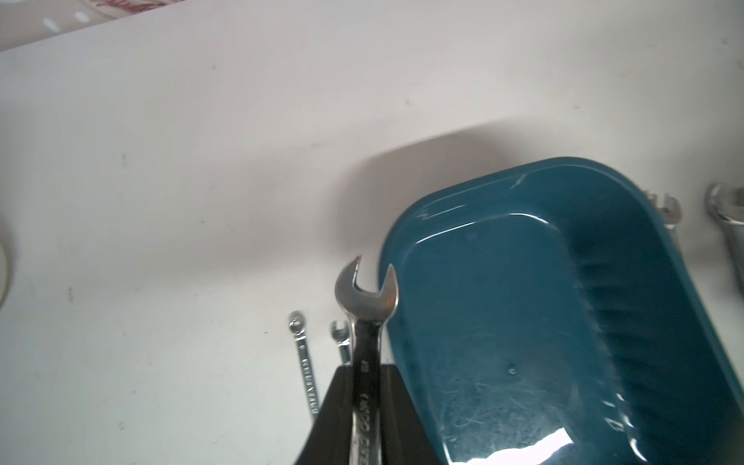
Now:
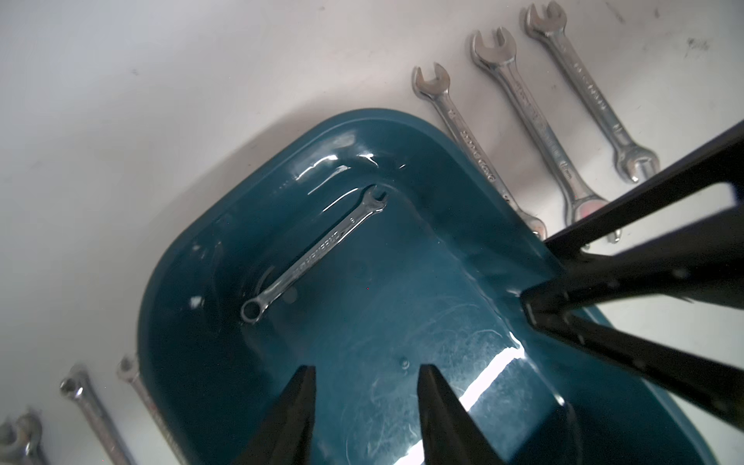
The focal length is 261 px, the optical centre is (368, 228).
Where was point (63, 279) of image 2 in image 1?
[313, 245]
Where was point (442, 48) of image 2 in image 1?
[679, 185]
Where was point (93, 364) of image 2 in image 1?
[316, 319]
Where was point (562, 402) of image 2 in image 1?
moved
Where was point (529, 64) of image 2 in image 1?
out of view
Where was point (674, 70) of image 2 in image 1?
out of view
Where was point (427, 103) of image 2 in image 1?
hidden
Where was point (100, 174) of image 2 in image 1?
[362, 177]
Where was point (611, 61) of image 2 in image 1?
out of view
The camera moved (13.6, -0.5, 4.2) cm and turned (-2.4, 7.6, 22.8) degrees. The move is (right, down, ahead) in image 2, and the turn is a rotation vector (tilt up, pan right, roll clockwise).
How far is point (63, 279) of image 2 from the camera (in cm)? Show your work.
Match in image 1: (313, 245)
Lens distortion: small
Without the rotation = (313, 245) rotated by (2.4, -7.6, -22.8) degrees = (286, 262)
Shift in x = 286 - 63 = 223 px
Pixels from centre = 286 - 368 = -82 px
Depth = (focal length * move right - pixels from centre * move ahead) / shift = (261 * 13.6 - (-82) * 4.2) / 223 = (3549.6 - (-344.4)) / 223 = 3894 / 223 = 17.5 cm
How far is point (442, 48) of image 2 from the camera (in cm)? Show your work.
Match in image 1: (679, 185)
Lens distortion: small, but non-square pixels can throw off triangulation
Estimated depth ~ 19.8 cm
